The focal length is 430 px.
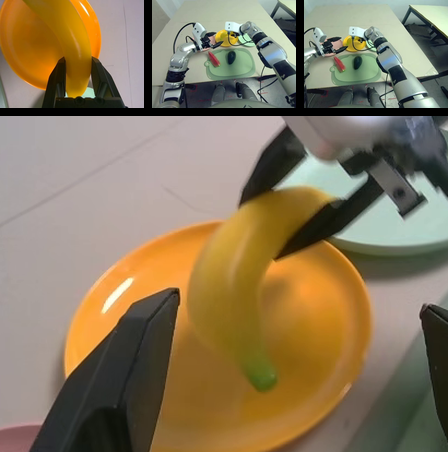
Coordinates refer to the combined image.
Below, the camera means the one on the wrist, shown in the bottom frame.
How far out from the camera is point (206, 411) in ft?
0.834

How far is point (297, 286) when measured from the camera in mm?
302

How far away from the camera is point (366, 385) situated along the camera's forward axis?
242mm

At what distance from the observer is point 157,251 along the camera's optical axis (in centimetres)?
35.6

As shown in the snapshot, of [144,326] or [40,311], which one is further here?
[40,311]

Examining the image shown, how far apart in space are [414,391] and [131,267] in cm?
22.5

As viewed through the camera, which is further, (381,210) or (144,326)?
(381,210)

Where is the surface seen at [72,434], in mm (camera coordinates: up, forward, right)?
(-26, 75, -25)

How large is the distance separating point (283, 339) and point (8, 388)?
18.6 centimetres

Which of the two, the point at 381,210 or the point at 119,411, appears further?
the point at 381,210

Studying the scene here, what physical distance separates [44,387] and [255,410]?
143 mm

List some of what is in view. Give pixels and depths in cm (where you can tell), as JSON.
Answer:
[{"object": "round yellow plastic plate", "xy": [330, 353]}, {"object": "yellow curved toy banana", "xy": [226, 282], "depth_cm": 23.1}]

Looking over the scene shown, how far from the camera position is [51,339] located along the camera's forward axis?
0.323 meters

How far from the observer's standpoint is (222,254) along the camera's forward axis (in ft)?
0.769

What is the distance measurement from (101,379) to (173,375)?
192 millimetres

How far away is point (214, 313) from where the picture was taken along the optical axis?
23.4 centimetres

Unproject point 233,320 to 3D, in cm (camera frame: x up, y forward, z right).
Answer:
(-2.0, 23.4, 0.5)

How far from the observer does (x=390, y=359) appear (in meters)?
0.250
